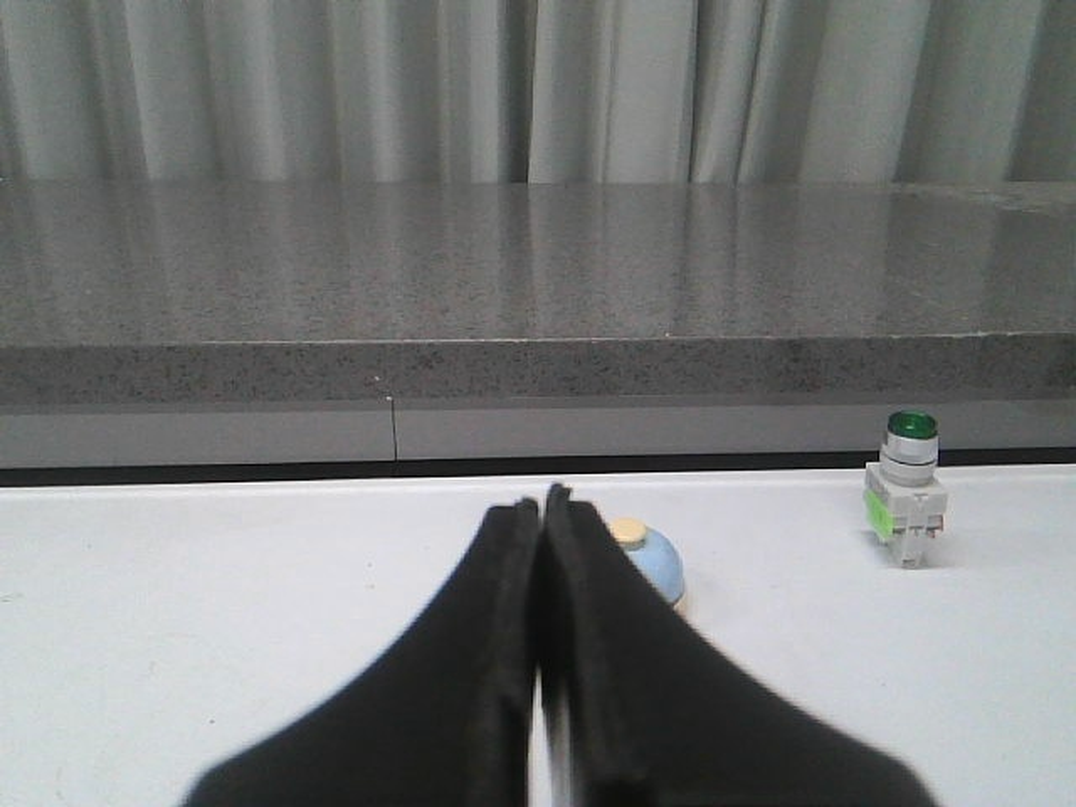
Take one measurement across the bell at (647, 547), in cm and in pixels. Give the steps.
Physical size ≈ 4.6 cm
Edges: (622, 518), (685, 590)
Size in the image = √((685 − 622)² + (590 − 518)²) = 96 px
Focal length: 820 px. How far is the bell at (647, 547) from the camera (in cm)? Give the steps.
Depth = focal length × physical size ÷ size in the image = 820 × 4.6 ÷ 96 = 39.3 cm
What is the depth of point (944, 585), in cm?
43.5
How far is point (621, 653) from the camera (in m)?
0.08
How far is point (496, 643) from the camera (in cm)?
8.1
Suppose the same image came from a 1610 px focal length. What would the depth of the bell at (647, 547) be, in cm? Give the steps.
Depth = focal length × physical size ÷ size in the image = 1610 × 4.6 ÷ 96 = 77.1 cm
